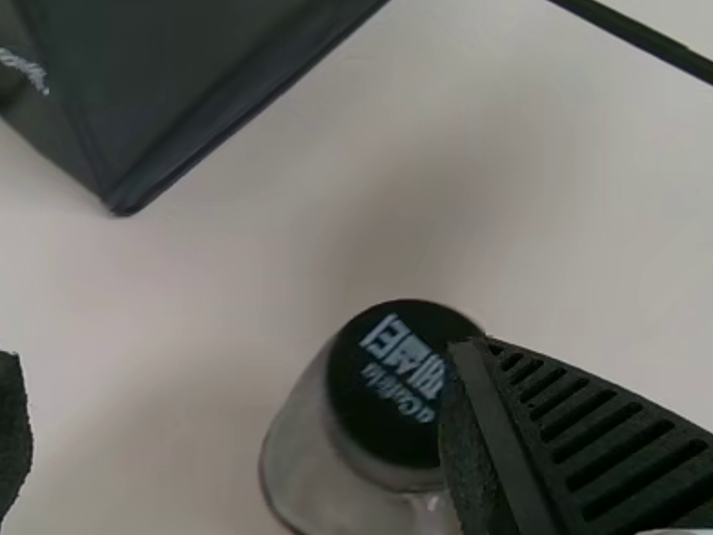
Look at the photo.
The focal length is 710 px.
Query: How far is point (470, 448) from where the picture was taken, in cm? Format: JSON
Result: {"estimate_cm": 10.6}
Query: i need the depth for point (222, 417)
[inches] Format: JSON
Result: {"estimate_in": 12.2}
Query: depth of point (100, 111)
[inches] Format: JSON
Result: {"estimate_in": 12.8}
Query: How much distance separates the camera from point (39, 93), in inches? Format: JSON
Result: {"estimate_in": 12.9}
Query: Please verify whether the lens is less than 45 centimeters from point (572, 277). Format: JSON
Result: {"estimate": true}
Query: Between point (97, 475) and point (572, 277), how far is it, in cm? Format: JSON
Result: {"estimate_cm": 23.7}
